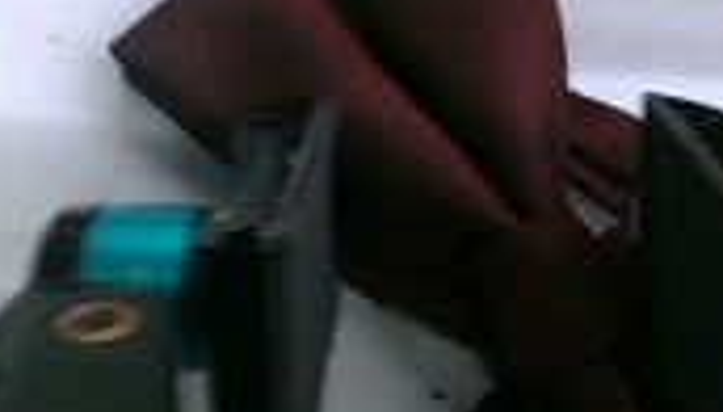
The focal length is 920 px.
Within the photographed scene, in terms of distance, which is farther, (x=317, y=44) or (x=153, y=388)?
(x=317, y=44)

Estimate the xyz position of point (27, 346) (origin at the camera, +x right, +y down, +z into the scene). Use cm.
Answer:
(-2.3, 1.0, 6.5)

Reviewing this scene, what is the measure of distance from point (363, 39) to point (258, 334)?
0.04 metres

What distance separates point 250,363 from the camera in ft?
0.24

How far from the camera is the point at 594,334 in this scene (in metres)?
0.09

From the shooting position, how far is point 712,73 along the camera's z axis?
15.2 cm

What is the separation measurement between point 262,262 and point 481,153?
0.120 ft

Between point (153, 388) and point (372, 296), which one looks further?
point (372, 296)

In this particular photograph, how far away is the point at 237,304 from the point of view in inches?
2.78

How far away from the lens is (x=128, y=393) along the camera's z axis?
0.196 ft

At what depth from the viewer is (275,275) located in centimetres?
7.0

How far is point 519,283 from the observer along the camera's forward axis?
3.78 inches

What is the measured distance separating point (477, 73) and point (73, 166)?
51mm

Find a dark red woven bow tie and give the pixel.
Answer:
[456,48]

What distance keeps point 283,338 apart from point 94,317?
0.01 m

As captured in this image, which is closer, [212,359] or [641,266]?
[212,359]

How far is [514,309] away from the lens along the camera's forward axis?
9.6 cm

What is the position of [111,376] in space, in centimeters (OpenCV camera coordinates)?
(-1.6, 1.1, 6.2)
